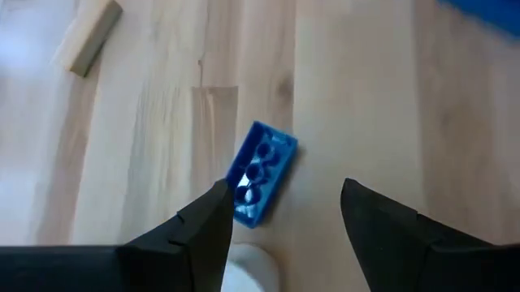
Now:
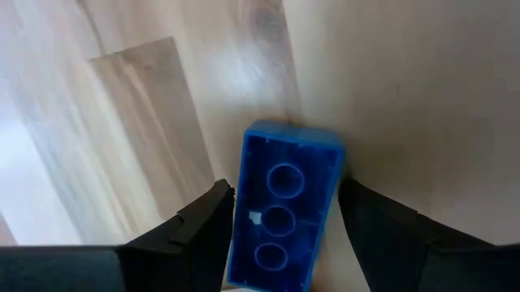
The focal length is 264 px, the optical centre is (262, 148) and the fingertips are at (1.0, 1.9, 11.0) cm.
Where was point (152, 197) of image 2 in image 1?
[189, 183]
